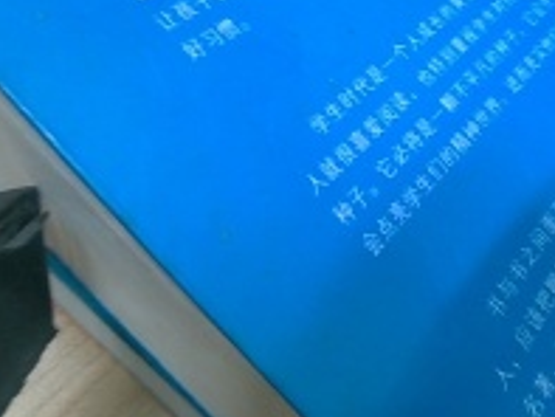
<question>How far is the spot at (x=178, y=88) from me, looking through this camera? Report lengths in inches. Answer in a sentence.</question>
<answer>Relative to the camera, the spot at (x=178, y=88) sits at a depth of 3 inches.</answer>
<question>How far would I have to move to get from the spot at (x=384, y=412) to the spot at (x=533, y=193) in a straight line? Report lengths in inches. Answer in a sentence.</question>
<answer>The vector from the spot at (x=384, y=412) to the spot at (x=533, y=193) has a length of 2 inches.</answer>
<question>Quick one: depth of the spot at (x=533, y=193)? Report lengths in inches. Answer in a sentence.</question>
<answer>The spot at (x=533, y=193) sits 4 inches from the camera.</answer>
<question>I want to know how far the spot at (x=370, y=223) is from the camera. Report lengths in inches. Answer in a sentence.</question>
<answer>In camera coordinates, the spot at (x=370, y=223) has a depth of 4 inches.</answer>
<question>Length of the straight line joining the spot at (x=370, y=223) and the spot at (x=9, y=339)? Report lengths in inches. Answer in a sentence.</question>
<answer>As the crow flies, the spot at (x=370, y=223) to the spot at (x=9, y=339) is 2 inches.</answer>
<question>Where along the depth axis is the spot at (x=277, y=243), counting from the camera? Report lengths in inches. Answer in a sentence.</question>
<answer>The spot at (x=277, y=243) sits 3 inches from the camera.</answer>
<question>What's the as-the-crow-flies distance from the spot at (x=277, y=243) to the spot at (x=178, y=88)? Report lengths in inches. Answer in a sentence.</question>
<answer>The distance from the spot at (x=277, y=243) to the spot at (x=178, y=88) is 1 inch.</answer>
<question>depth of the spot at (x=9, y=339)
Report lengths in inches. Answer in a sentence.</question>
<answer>The distance from the camera to the spot at (x=9, y=339) comes out to 3 inches.</answer>
